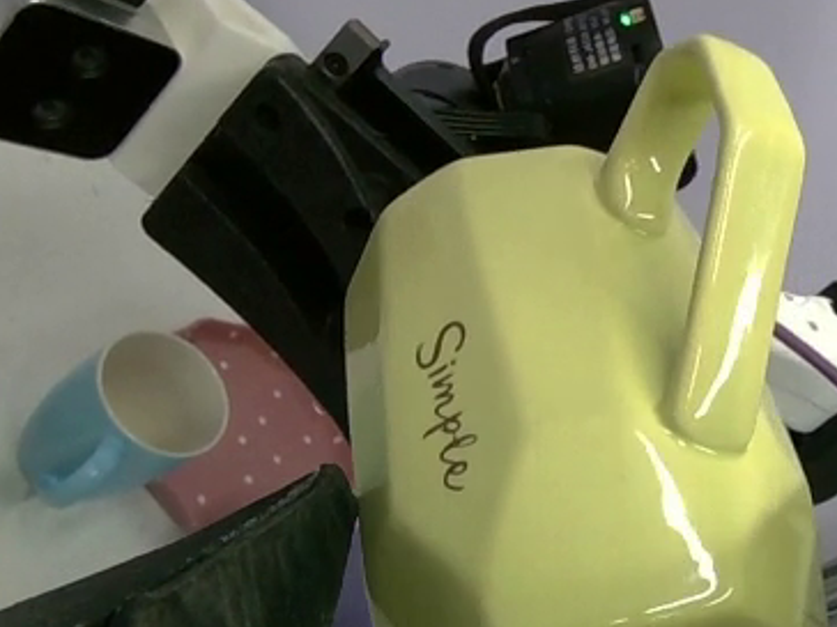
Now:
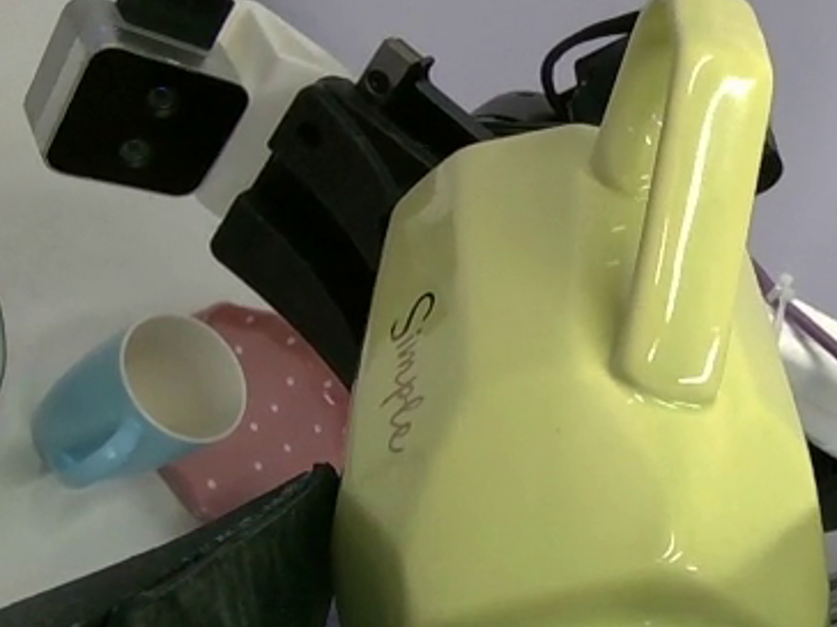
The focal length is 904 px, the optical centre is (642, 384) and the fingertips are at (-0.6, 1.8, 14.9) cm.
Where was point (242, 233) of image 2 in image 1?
[179, 212]
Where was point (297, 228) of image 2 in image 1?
[247, 214]
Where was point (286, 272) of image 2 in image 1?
[233, 259]
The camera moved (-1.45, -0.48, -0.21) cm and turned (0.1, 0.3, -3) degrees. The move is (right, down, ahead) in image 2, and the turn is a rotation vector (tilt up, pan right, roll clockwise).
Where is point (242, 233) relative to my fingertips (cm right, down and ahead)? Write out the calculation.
Same point in image 1: (179, 212)
Lens distortion: small
With the camera's turn undone = (179, 212) rotated by (-0.1, -0.3, 3) degrees = (183, 189)
Disparity in x = 183 - 242 = -59 px
Pixels from centre = 183 - 642 = -459 px
Depth = (focal length * move right - pixels from centre * move ahead) / disparity = (904 * (-1.45) - (-459) * (-0.21)) / (-59) = (-1310.8 - 96.39) / (-59) = -1407.19 / (-59) = 23.9 cm
Right of the camera: about -10.7 cm
Down from the camera: about -4.1 cm
Offset = (right, down, depth) - fingertips = (-10.7, -4.1, 23.9) - (-0.6, 1.8, 14.9) = (-10.1, -5.9, 9.0) cm
Between the fingers? no
